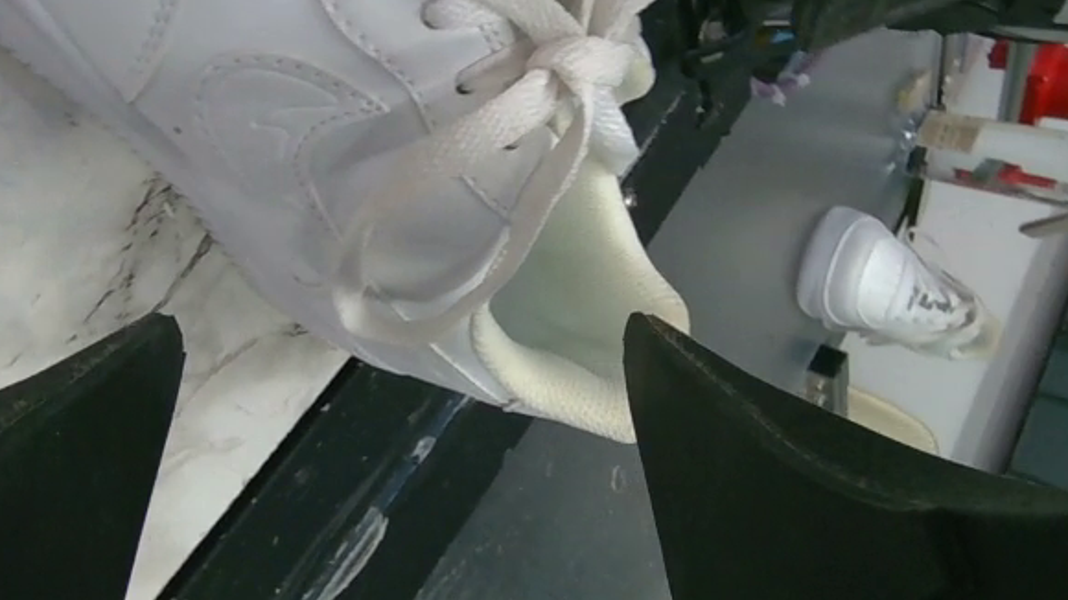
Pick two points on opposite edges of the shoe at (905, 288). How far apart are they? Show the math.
True span ≈ 8.3 cm
Endpoints: (878, 343), (922, 255)
Span in pixels = sqrt((922 - 878)^2 + (343 - 255)^2) = 98 px
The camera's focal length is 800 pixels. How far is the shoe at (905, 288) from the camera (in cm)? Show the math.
Depth = focal length * true span / span in pixels = 800 * 8.3 / 98 = 67.8 cm
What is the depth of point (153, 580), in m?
0.247
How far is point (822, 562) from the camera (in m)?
0.075
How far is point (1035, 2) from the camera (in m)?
0.343
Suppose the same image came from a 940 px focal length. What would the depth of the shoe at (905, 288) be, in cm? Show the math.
Depth = focal length * true span / span in pixels = 940 * 8.3 / 98 = 79.6 cm
